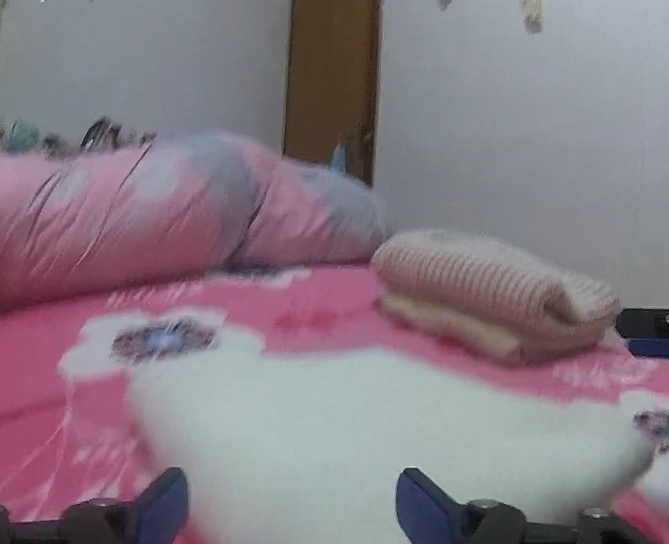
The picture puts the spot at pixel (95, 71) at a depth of 2.25 m.
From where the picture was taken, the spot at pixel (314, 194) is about 1.09 m away.
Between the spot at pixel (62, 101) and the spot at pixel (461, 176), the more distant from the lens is the spot at pixel (62, 101).
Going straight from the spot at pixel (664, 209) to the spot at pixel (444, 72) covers 0.99 m.
